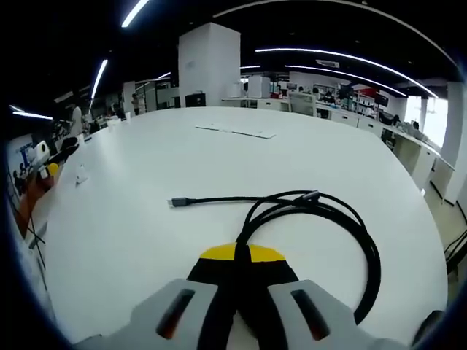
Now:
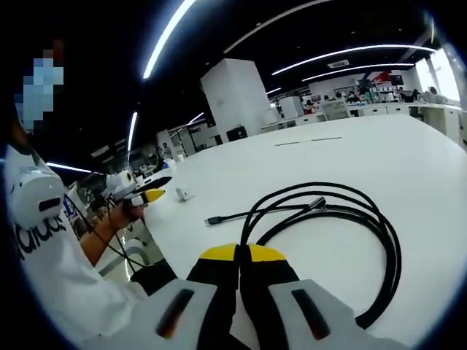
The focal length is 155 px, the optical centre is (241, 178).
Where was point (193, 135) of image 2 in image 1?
[158, 92]
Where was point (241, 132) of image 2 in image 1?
[200, 99]
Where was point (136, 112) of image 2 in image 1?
[106, 59]
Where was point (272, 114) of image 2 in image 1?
[236, 89]
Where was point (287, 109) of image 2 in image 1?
[254, 87]
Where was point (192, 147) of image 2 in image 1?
[154, 103]
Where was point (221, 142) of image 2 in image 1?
[179, 105]
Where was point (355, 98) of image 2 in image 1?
[331, 100]
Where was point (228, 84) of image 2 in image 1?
[203, 49]
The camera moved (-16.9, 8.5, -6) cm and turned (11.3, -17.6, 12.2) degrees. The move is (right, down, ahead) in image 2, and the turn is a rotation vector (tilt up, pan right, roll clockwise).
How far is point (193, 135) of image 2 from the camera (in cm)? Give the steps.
Same point in image 1: (158, 92)
Lens distortion: too large to triangulate
Estimated depth: about 564.7 cm
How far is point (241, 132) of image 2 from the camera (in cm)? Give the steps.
Same point in image 1: (200, 99)
Lens distortion: too large to triangulate
Estimated depth: about 320.2 cm
